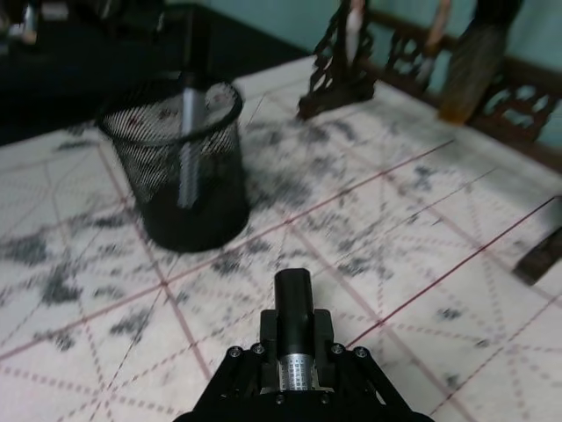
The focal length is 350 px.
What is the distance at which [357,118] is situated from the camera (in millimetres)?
350

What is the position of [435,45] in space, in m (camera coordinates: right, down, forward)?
(0.127, -0.134, 0.278)

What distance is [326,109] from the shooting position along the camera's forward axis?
1.183 ft

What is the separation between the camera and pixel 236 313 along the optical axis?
206mm

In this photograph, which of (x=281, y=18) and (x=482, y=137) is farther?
(x=281, y=18)

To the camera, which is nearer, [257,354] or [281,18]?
[257,354]

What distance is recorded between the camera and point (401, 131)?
333mm

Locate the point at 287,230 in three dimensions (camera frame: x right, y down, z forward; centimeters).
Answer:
(0.6, 1.4, 24.9)

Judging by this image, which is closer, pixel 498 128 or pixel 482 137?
pixel 498 128

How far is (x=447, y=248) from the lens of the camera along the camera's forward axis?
23.7 cm

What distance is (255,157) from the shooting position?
1.009ft

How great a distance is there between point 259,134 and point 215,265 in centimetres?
15.2

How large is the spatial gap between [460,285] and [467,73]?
14.6 centimetres

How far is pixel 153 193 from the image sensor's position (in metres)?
0.213

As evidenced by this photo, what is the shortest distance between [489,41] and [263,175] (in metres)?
0.183

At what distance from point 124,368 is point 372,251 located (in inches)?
6.54

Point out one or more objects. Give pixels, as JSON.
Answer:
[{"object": "black wire-mesh pen holder", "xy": [180, 176]}]

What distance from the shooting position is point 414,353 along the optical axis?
0.188m
